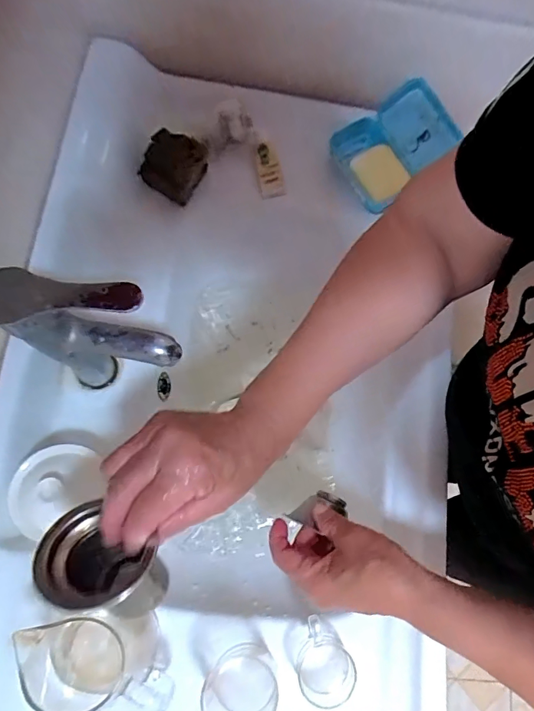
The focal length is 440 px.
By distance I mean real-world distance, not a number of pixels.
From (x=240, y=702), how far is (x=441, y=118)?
0.731 m

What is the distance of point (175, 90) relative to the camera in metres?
0.665

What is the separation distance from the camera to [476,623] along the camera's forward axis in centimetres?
25.5

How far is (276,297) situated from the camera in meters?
0.657

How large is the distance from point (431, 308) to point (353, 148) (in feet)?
1.157

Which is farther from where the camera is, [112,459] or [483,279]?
[483,279]

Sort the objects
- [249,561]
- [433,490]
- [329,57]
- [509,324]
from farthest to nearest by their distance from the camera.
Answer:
[329,57] > [249,561] > [433,490] > [509,324]

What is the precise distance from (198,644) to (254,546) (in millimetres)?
134

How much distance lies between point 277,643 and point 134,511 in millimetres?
254

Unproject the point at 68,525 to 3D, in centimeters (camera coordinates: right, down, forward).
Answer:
(-13.0, 11.8, 29.5)

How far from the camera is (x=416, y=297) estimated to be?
1.141 ft

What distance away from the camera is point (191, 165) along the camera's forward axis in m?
0.602

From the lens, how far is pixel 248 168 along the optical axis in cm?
62.0

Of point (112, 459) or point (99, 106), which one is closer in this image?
point (112, 459)

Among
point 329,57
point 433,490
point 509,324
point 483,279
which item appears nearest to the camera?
point 509,324

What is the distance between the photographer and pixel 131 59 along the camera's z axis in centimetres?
63.9

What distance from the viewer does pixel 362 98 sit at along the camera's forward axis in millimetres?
663

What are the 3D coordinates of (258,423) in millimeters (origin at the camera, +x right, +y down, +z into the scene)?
(-4, 53, 311)

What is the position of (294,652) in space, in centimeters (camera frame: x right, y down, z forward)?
(2.8, 31.1, 39.9)

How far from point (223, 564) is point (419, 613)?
0.285 meters

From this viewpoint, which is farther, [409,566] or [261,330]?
[261,330]

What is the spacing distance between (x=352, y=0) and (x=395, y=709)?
74.8cm

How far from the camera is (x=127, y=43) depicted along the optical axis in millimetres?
638
